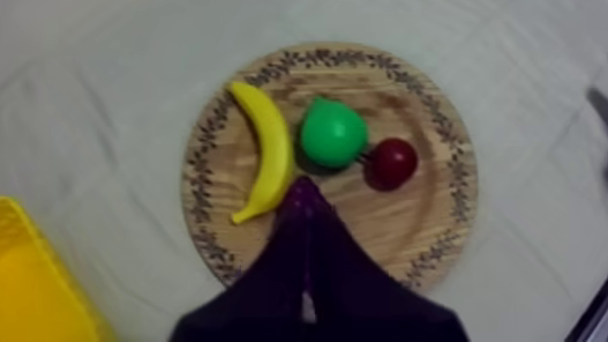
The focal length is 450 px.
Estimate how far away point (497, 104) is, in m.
0.520
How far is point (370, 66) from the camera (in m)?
0.531
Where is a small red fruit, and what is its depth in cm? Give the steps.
Pixel: (391, 160)
Edges: (374, 148), (405, 179)
Size in the image = sqrt((405 - 374)^2 + (179 - 148)^2) = 44 px
Physical size: about 4.6 cm
Depth = focal length * physical size / size in the image = 450 * 4.6 / 44 = 47.0 cm
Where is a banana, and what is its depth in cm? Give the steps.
Pixel: (276, 164)
Edges: (260, 90), (264, 212)
Size in the image = sqrt((264 - 260)^2 + (212 - 90)^2) = 122 px
Physical size: about 13.0 cm
Depth = focal length * physical size / size in the image = 450 * 13.0 / 122 = 48.0 cm
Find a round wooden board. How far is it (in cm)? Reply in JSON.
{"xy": [407, 223], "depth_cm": 46.5}
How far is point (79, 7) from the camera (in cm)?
56.0
